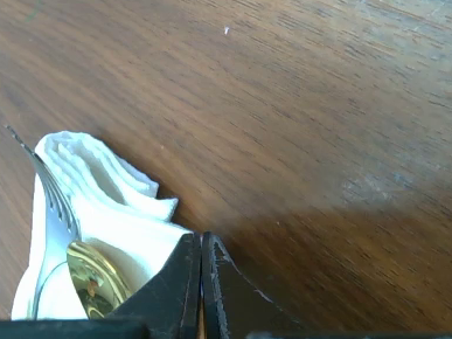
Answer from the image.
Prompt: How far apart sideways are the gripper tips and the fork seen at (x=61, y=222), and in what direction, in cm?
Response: Left: 5.6cm

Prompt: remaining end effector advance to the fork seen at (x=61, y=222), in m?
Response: 0.024m

